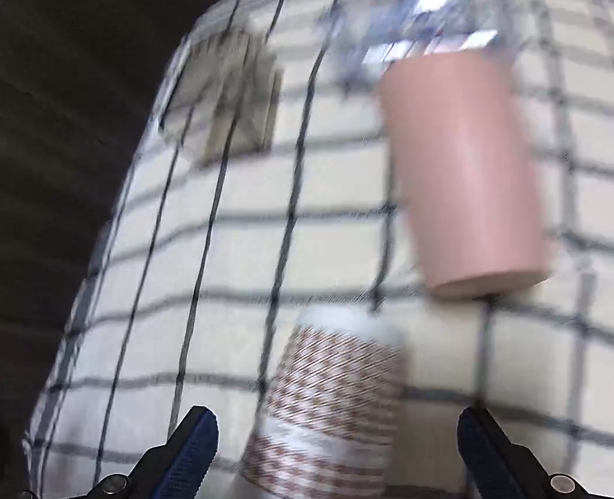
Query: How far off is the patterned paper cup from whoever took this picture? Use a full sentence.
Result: Measured from the camera, the patterned paper cup is 126mm away.
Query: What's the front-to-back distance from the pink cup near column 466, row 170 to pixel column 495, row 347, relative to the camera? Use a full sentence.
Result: Pixel column 495, row 347 is farther from the camera than the pink cup near column 466, row 170 by 26mm.
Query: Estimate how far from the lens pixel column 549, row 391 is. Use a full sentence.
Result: Relative to the camera, pixel column 549, row 391 sits at a depth of 140mm.
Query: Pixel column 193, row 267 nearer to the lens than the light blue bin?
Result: No light blue bin in view, so I can't say.
